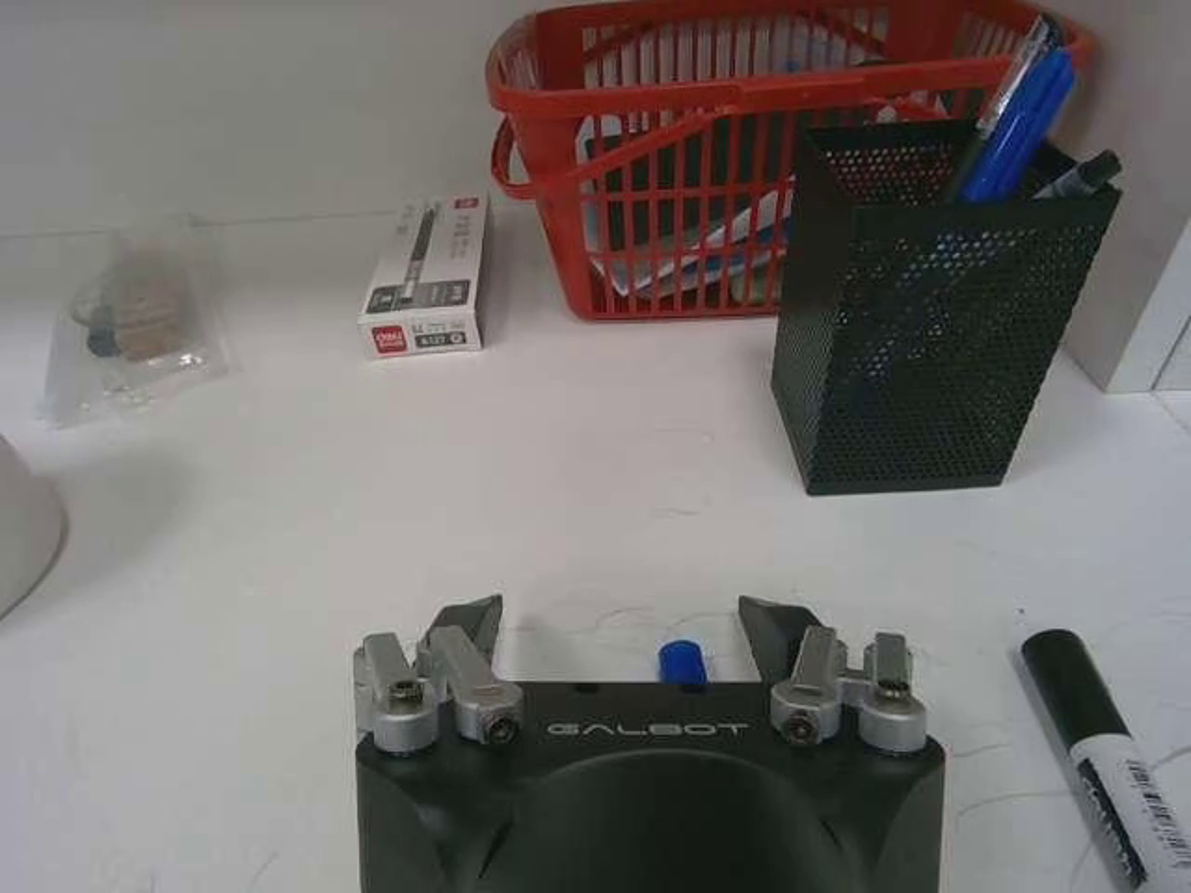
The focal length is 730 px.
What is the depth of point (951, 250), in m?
0.21
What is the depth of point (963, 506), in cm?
25.9
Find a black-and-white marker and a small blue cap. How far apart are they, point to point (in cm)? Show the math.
Black-and-white marker: at (1108, 752), depth: about 17.7 cm
Small blue cap: at (678, 661), depth: about 20.4 cm
Offset in the image plane: about 10.4 cm
Depth offset = 20.4 - 17.7 = 2.7 cm
Straight-line distance = sqrt(offset in the image plane^2 + depth offset^2) = sqrt(10.4^2 + 2.7^2) = 10.7 cm
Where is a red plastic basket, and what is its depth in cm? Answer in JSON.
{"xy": [654, 149], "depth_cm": 29.5}
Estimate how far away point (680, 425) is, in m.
0.31
